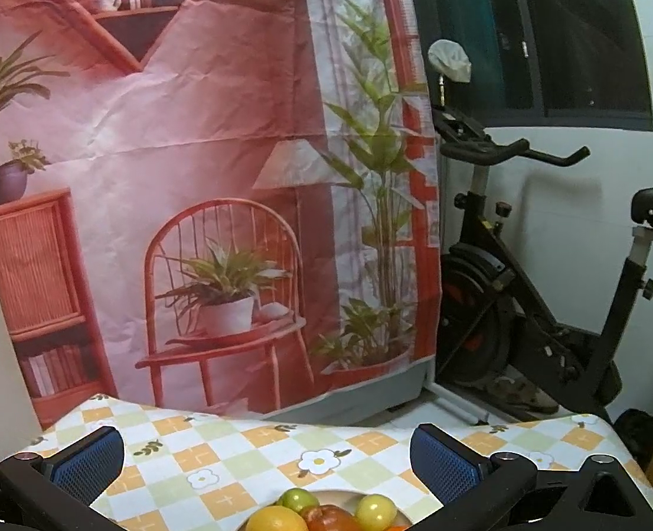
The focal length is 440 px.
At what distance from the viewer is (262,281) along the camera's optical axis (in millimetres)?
1097

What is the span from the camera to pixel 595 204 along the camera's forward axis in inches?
48.68

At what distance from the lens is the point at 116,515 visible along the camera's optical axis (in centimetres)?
42.5

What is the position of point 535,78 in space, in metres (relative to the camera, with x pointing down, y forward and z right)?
(-0.723, 1.436, 0.807)

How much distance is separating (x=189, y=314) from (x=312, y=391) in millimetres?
440

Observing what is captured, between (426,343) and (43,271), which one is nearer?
(43,271)

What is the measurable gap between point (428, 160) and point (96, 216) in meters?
0.959

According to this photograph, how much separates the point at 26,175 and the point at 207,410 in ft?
2.387

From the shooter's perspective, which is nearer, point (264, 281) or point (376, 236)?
point (264, 281)

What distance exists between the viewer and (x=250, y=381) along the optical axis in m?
1.117

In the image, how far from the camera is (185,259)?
0.982 m

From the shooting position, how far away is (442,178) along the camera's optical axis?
4.693 feet

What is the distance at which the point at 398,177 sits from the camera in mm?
1276

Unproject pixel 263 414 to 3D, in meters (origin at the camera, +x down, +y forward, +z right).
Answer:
(0.408, 1.158, -0.171)

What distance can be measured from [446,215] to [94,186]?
1093 mm

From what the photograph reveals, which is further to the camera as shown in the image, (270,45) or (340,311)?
(340,311)

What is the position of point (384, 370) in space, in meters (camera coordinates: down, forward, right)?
(0.327, 1.364, 0.186)

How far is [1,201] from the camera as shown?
0.736 m

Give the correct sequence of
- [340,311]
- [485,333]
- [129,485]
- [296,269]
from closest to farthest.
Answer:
[129,485], [296,269], [340,311], [485,333]

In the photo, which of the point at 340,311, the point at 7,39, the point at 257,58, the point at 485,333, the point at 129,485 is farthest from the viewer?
the point at 485,333

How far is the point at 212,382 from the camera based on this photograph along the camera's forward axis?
106.3cm

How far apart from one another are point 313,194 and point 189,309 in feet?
1.404

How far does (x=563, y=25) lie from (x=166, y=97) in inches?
53.99
